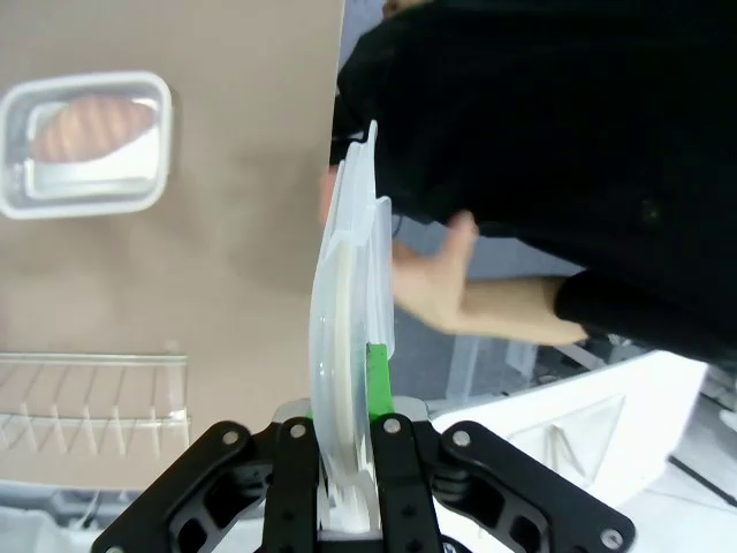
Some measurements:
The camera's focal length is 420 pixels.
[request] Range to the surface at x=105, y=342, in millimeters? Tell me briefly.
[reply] The camera sees the surface at x=105, y=342 at a depth of 413 mm.
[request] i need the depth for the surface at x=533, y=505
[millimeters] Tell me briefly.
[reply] The depth of the surface at x=533, y=505 is 76 mm.
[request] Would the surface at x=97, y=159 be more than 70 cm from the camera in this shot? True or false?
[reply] false
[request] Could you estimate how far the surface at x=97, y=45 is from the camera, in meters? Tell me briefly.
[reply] In this image, the depth of the surface at x=97, y=45 is roughly 0.340 m.
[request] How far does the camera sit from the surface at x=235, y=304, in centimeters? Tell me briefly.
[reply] Relative to the camera, the surface at x=235, y=304 sits at a depth of 45.8 cm.
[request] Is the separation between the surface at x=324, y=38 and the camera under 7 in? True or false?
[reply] false
